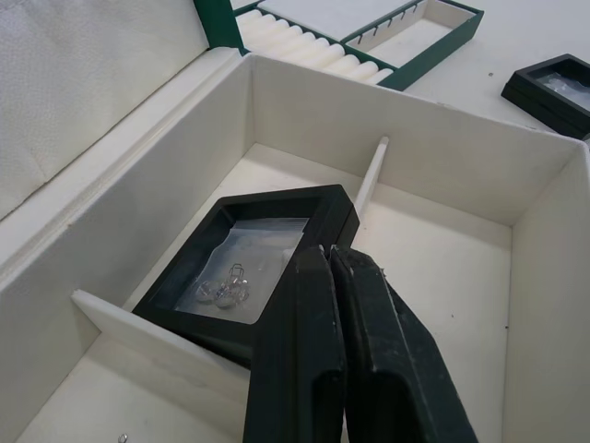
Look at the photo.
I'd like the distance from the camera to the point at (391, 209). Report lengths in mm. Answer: 196 mm
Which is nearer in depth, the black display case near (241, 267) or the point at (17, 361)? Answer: the point at (17, 361)
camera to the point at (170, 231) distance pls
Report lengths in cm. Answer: 16.5 cm
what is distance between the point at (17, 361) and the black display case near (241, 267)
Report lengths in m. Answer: 0.077 m
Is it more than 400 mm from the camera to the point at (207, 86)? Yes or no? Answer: no
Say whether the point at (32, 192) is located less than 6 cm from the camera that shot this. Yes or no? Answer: no
